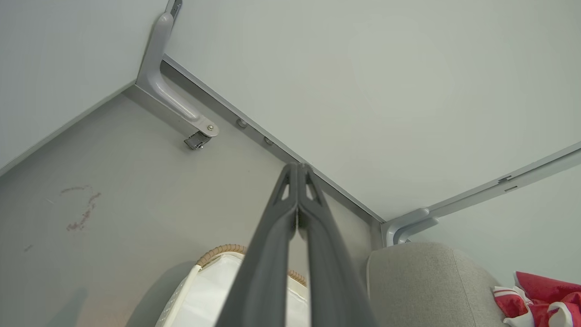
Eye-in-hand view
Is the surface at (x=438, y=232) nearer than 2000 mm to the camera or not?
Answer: yep
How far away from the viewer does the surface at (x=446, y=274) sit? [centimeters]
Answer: 49.9 cm
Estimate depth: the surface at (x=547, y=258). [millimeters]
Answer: 877 mm
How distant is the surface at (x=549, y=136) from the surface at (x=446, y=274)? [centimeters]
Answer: 45.5 cm
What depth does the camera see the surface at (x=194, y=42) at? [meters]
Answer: 0.558 m
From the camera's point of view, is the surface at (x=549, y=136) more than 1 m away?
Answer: nope
